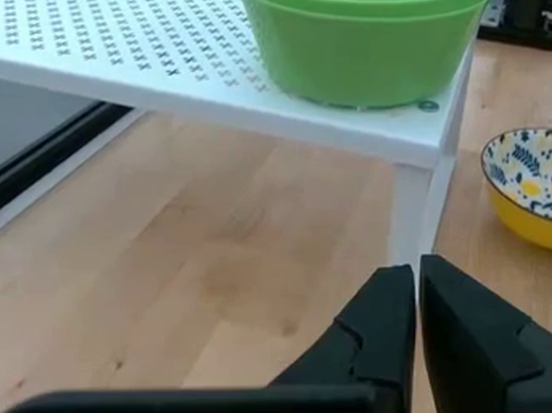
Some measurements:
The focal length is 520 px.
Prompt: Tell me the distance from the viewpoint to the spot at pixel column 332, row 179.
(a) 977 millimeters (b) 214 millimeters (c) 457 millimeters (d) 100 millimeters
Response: (c)

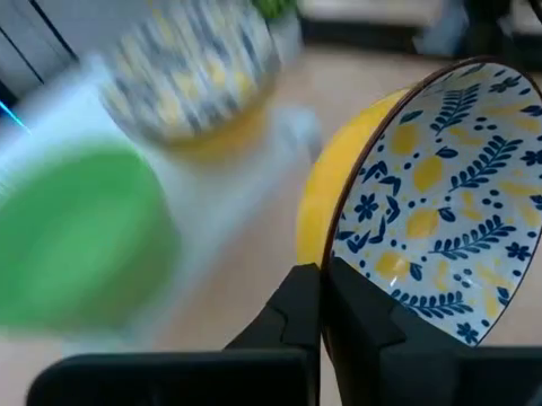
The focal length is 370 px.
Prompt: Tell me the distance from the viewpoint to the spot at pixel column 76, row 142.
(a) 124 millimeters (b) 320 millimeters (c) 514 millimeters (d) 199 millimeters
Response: (b)

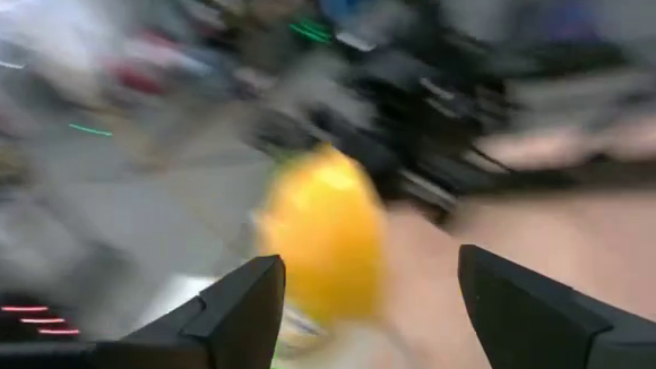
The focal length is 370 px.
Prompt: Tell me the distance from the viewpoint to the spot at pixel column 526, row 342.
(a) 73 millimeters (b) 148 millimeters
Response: (a)

